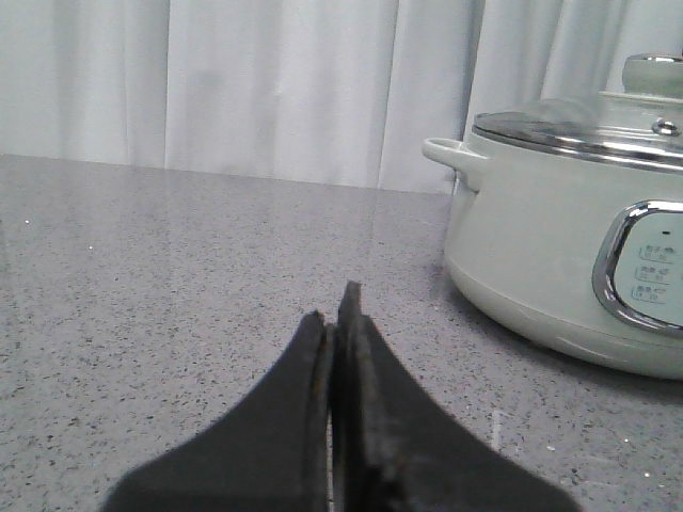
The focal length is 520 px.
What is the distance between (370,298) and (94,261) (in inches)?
8.93

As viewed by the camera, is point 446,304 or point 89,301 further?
point 446,304

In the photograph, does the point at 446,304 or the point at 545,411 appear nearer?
the point at 545,411

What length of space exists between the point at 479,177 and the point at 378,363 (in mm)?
279

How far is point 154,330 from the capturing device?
33.3cm

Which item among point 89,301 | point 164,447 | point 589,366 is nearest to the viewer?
point 164,447

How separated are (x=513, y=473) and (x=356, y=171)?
731 mm

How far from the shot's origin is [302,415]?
0.246 feet

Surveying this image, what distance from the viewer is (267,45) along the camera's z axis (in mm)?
725

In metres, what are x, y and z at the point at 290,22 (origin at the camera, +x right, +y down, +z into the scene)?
(-0.070, -0.286, 0.717)

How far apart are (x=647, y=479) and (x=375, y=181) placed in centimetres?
58.3

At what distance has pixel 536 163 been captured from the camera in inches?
12.40

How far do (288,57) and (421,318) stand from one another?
1.586 feet

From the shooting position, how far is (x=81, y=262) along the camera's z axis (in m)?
0.424

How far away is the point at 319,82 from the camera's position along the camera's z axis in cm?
74.1

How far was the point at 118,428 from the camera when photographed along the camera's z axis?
0.806 feet

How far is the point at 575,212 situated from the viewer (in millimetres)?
300

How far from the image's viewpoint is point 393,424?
7.4 centimetres

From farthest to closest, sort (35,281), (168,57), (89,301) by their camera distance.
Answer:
(168,57)
(35,281)
(89,301)

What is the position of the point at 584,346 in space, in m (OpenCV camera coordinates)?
(0.144, 0.068, 0.314)

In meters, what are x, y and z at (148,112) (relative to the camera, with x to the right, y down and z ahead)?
(-0.275, -0.170, 0.747)

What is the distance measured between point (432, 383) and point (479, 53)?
0.544 metres

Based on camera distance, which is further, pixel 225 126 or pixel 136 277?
pixel 225 126
